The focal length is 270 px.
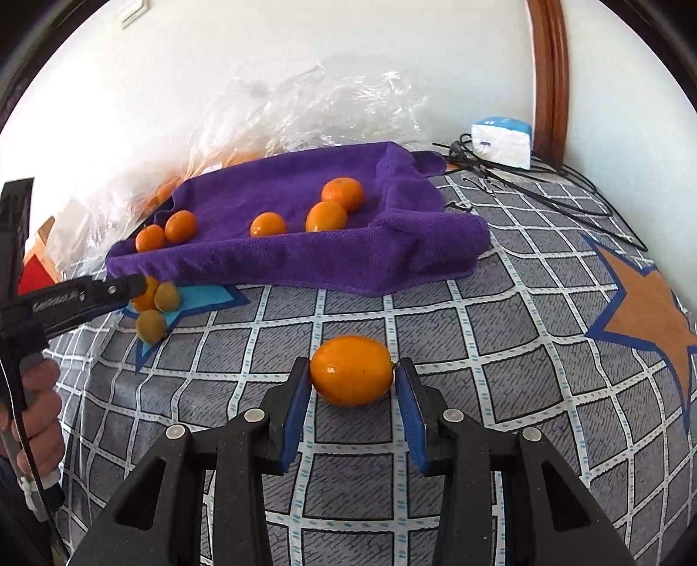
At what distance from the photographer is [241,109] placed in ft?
1.168

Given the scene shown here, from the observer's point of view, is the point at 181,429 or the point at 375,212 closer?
the point at 181,429

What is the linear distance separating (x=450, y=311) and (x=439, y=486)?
96 mm

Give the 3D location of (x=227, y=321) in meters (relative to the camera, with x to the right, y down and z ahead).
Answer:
(-0.091, 0.018, 0.176)

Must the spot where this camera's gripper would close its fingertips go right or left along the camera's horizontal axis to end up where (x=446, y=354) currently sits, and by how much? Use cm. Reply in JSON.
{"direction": "right", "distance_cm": 4.7}

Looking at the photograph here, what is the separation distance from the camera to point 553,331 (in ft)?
0.400

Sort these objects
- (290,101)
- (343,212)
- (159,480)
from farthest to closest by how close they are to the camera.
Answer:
(290,101)
(343,212)
(159,480)

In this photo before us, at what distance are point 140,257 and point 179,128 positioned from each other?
406 mm

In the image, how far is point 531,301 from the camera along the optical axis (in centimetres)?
13.5

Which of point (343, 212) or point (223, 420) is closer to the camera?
point (223, 420)

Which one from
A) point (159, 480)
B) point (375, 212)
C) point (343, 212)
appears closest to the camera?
point (159, 480)

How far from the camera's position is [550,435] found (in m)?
0.086

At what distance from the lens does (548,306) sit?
135 mm

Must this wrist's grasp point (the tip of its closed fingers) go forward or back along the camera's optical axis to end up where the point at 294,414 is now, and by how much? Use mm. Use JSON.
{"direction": "back", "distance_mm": 48}

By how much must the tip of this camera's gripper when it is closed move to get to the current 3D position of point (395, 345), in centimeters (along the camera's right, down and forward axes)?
(2.1, -1.0, 1.3)

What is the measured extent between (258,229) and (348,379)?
15.3cm

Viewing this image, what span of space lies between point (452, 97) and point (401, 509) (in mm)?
563

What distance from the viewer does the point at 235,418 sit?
7.2 cm

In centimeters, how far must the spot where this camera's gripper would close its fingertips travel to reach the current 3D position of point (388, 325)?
3.5

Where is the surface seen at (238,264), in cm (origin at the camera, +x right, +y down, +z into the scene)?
(-8.6, -2.4, 18.6)

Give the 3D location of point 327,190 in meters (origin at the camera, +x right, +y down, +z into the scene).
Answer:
(-0.024, -0.096, 0.229)

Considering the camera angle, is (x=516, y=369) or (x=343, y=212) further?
(x=343, y=212)

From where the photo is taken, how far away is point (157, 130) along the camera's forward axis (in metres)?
0.386

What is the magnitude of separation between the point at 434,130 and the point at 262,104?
12.44 inches

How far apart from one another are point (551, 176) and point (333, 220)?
1.143 feet

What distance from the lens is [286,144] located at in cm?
34.9

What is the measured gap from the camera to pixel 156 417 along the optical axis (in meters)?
0.123
